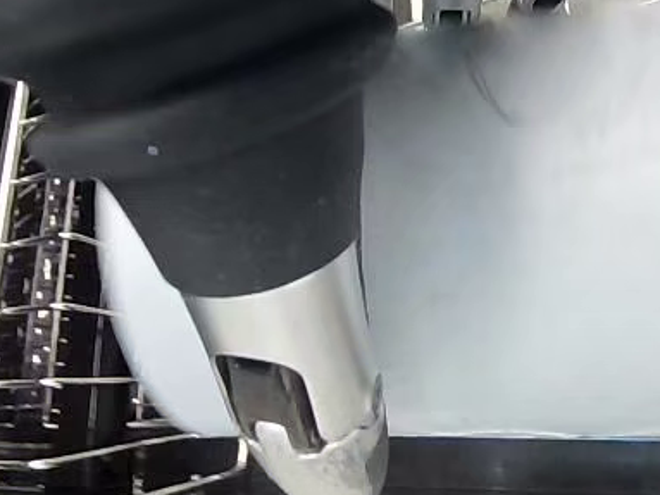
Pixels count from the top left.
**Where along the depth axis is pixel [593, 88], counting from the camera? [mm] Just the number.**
87

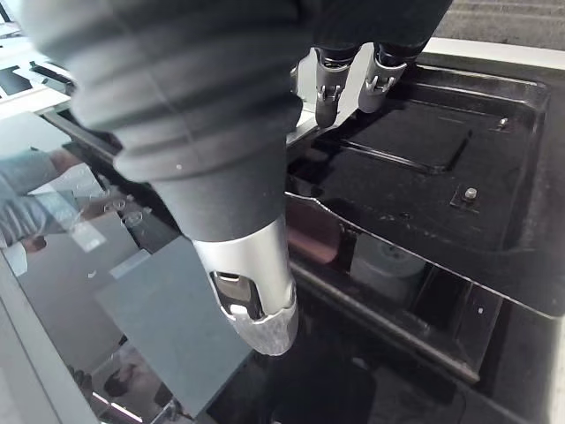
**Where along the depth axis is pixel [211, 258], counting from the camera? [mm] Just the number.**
64

